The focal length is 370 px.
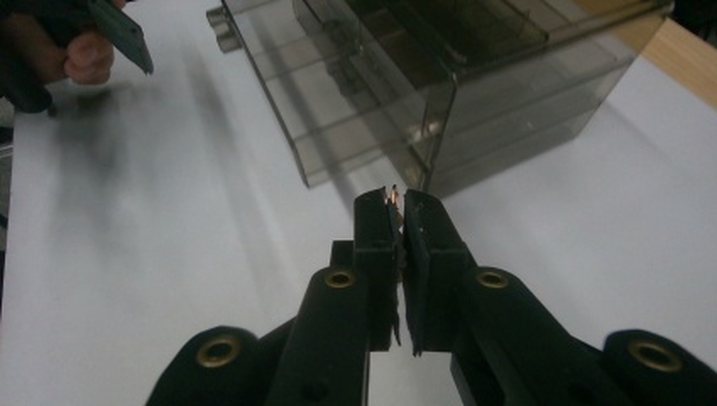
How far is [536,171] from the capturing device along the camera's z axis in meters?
0.257

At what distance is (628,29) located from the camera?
179 mm

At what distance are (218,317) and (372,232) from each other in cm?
16.3

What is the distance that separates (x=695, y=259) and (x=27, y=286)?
405 millimetres

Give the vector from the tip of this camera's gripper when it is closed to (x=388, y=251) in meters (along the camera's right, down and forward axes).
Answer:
(-0.003, 0.003, -0.037)

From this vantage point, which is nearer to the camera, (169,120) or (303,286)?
(303,286)

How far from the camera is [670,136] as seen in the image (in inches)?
10.65

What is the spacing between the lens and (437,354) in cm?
19.8

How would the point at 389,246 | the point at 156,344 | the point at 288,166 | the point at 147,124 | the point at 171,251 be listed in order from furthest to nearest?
1. the point at 147,124
2. the point at 288,166
3. the point at 171,251
4. the point at 156,344
5. the point at 389,246

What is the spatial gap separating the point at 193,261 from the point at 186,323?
38 millimetres

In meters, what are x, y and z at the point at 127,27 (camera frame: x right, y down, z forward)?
(-0.121, -0.092, 0.191)

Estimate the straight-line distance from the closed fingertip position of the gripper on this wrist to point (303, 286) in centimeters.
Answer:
12.1

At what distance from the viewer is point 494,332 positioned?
57mm

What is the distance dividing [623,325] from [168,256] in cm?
27.0

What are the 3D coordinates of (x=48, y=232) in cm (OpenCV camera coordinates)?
(-20.3, 2.0, 23.9)

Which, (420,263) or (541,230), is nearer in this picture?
(420,263)

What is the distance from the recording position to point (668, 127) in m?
0.274

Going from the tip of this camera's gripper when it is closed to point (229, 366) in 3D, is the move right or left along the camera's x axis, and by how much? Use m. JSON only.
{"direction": "left", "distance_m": 0.027}

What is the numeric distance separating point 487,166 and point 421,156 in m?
0.055

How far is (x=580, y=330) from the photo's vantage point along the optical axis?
20.2 cm

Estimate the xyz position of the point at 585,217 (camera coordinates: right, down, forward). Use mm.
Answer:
(148, 10, 238)

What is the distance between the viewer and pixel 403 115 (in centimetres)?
16.4

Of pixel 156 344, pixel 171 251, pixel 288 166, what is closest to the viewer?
pixel 156 344

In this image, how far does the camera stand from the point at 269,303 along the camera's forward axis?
213 mm

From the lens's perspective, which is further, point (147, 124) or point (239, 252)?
point (147, 124)

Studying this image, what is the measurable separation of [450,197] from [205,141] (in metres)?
0.184

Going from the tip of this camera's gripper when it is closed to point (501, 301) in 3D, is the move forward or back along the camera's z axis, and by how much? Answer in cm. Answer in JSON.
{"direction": "back", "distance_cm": 4.9}
